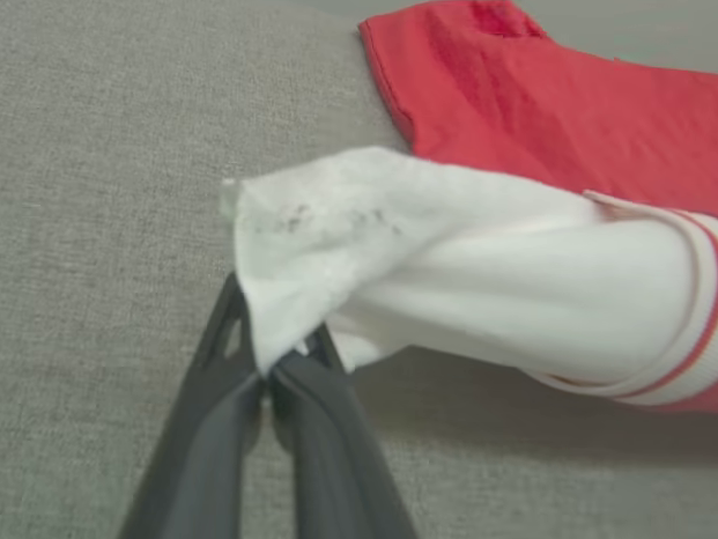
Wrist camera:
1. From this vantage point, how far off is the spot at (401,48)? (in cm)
30.1 centimeters
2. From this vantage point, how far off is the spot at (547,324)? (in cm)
12.4 centimeters
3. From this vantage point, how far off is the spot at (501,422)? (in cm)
18.0 centimeters
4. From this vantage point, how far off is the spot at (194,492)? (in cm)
5.9 centimeters
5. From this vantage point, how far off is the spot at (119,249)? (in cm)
16.2 centimeters
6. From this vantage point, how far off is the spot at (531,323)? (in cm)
12.3 centimeters
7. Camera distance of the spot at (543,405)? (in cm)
19.1 centimeters
